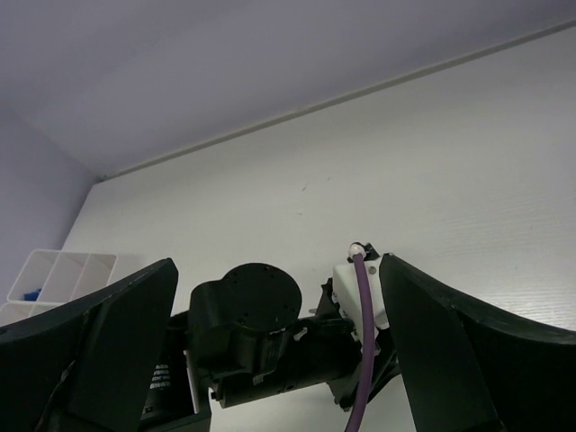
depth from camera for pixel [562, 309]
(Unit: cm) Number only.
34.5
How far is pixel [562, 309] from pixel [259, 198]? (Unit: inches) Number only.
17.6
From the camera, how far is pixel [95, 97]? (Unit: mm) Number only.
776
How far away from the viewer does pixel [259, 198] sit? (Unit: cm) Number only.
63.1
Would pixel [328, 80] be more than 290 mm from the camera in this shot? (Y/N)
Y.
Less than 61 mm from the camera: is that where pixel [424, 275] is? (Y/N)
N.
